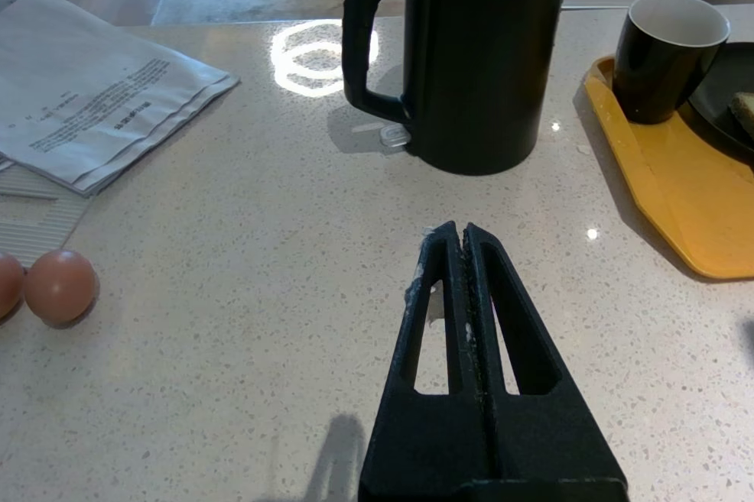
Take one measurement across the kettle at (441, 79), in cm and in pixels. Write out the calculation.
Physical size ≈ 17.0 cm
Edge pixels: (343, 79), (547, 79)
Size in the image = 547 - 343 = 204 px
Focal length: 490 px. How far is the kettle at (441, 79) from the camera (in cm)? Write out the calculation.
Depth = focal length × physical size / size in the image = 490 × 17.0 / 204 = 40.8 cm
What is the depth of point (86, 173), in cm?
45.1
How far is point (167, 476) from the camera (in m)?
0.316
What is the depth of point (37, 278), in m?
0.357
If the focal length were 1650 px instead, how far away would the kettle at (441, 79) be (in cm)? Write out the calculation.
Depth = focal length × physical size / size in the image = 1650 × 17.0 / 204 = 137.5 cm
